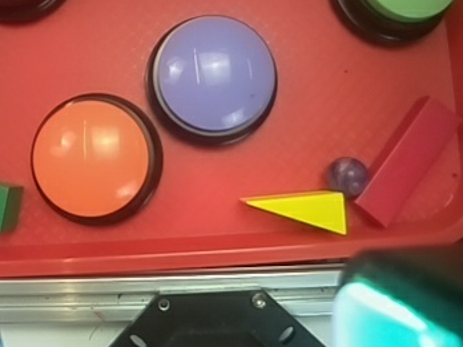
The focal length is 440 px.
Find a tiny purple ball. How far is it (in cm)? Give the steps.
Pixel: (347, 174)
Edges: (331, 166), (365, 186)
Span in the image = √((365 − 331)² + (186 − 166)²) = 39 px
True span ≈ 2.6 cm
Distance = focal length × true span / span in the image = 440 × 2.6 / 39 = 29.3 cm
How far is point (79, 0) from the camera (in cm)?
30.5
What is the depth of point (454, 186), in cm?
30.2
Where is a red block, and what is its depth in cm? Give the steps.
Pixel: (425, 132)
Edges: (386, 145), (424, 173)
Span in the image = √((424 − 386)² + (173 − 145)²) = 47 px
True span ≈ 3.2 cm
Distance = focal length × true span / span in the image = 440 × 3.2 / 47 = 30.0 cm
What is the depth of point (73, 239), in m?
0.29
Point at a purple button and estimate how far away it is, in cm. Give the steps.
Pixel: (212, 81)
Edges: (149, 79), (276, 79)
Span in the image = 276 − 149 = 127 px
True span ≈ 8.0 cm
Distance = focal length × true span / span in the image = 440 × 8.0 / 127 = 27.7 cm
